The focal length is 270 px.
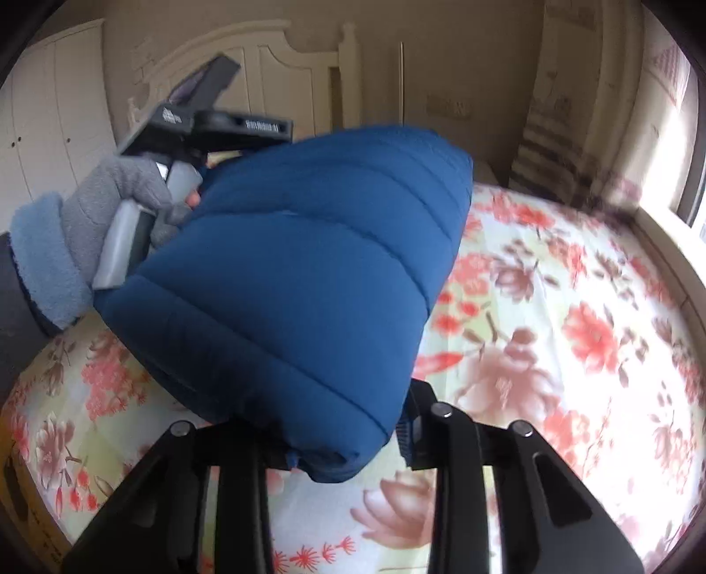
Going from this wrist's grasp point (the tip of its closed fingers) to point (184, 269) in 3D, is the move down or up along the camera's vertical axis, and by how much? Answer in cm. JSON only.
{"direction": "up", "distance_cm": 4.4}

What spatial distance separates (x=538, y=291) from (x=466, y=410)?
0.521 ft

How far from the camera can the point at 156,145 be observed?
13.1cm

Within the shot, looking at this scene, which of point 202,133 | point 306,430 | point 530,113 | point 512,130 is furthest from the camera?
point 512,130

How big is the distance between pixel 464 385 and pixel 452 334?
0.148 feet

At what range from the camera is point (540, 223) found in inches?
13.03

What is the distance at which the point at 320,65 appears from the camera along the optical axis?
0.82 metres

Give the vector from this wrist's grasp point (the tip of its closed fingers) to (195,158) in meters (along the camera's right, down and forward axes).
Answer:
(-0.115, -0.134, 0.028)

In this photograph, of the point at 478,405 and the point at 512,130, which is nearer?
the point at 478,405

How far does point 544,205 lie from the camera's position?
0.38 meters

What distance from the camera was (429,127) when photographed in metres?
0.95

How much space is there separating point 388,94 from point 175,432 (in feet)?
3.94

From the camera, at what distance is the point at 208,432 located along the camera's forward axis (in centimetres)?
6.9

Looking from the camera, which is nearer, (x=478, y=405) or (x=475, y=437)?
(x=475, y=437)

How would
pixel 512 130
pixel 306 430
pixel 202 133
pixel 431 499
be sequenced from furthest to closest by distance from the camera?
pixel 512 130 → pixel 202 133 → pixel 431 499 → pixel 306 430

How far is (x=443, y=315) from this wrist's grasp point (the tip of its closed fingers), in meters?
0.12

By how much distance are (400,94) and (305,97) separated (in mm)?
399

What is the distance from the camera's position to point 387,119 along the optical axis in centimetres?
97.3

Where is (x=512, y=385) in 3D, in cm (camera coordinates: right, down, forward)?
(11.7, 6.8, 16.6)

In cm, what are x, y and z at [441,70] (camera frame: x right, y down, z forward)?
(34.5, -86.2, 76.0)

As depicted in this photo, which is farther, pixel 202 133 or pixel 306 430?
pixel 202 133

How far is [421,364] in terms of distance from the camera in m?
0.19

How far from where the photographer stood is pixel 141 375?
182 millimetres

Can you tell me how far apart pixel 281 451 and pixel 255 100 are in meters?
1.36

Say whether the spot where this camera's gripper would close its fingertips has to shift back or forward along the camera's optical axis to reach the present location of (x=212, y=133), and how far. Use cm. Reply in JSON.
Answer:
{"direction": "forward", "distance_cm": 2.2}

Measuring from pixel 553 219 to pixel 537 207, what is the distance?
38 millimetres

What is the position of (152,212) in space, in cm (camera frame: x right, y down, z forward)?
(-14.2, -5.6, 14.9)
